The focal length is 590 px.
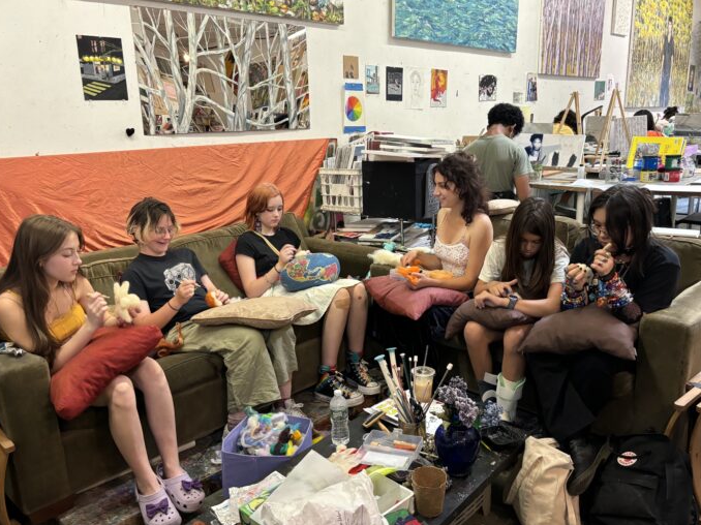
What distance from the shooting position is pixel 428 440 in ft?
6.36

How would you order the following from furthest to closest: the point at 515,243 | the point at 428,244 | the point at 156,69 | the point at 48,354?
1. the point at 428,244
2. the point at 156,69
3. the point at 515,243
4. the point at 48,354

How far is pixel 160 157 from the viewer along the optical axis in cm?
313

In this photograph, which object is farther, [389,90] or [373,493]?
[389,90]

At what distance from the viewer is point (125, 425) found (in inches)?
78.9

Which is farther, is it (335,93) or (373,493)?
(335,93)

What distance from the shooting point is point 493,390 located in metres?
2.49

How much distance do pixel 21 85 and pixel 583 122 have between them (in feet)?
20.4

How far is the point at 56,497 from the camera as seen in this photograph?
79.7 inches

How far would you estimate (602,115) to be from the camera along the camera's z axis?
737cm

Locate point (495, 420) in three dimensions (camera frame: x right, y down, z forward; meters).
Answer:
(0.50, 0.55, 2.04)

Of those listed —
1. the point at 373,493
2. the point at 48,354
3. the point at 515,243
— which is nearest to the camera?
the point at 373,493

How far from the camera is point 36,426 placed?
1.93 m

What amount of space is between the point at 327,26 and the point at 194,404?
2624 mm

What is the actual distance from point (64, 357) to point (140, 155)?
52.8 inches

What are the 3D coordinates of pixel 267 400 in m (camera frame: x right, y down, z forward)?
(-0.34, 0.57, 2.43)

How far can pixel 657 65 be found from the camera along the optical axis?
29.7 ft

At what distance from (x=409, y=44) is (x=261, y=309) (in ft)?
9.49

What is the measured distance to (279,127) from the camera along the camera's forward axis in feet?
12.1

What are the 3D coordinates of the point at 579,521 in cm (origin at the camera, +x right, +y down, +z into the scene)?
(78, 88, 201)

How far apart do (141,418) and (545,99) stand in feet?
18.5

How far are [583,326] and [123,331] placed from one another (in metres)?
1.65

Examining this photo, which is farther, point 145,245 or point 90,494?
point 145,245
